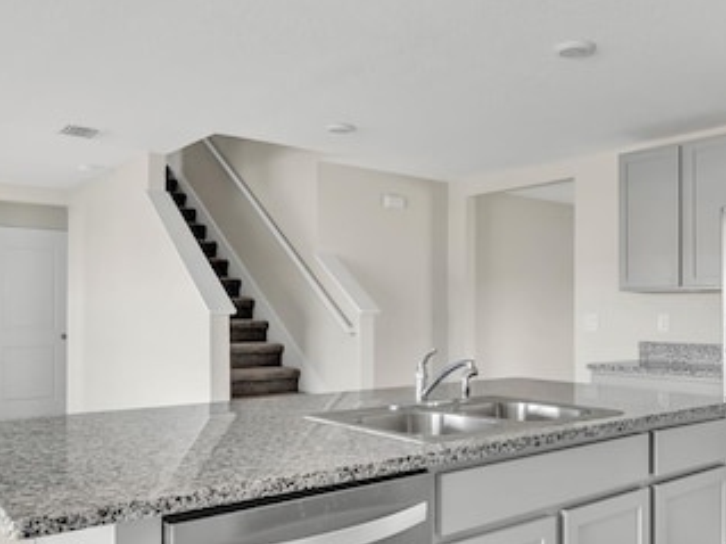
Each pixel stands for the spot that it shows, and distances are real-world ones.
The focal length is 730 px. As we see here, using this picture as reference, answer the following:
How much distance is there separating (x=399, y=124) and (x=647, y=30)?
1.76m

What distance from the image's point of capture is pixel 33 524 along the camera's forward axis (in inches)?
42.2

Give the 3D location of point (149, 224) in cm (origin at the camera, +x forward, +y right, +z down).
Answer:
(519, -148, -32)

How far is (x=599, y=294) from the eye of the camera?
5.02 metres

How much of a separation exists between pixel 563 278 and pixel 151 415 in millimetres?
5906

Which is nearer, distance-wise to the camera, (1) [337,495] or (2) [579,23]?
(1) [337,495]

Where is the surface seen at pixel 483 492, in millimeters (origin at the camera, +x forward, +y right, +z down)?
(1697, 289, 527)

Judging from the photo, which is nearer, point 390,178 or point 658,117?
point 658,117

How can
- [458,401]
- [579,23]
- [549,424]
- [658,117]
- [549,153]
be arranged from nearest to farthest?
[549,424] < [458,401] < [579,23] < [658,117] < [549,153]

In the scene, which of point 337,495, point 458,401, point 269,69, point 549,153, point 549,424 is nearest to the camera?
point 337,495

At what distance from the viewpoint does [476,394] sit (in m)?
2.56

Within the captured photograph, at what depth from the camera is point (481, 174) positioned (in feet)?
19.8

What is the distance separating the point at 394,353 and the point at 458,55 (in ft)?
10.5

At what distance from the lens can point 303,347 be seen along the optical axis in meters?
5.70

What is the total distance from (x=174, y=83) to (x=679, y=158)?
2.85m

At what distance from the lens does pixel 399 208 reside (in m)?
6.07

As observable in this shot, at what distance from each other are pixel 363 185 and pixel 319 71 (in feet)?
7.92

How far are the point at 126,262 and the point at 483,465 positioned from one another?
14.6ft

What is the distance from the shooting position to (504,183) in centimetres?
589

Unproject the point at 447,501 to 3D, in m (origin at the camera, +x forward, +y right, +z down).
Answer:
(1.62, 0.19, 0.52)

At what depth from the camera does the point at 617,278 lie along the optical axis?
484cm

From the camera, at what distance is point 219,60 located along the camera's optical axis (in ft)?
10.9

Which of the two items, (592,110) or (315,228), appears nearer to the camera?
(592,110)
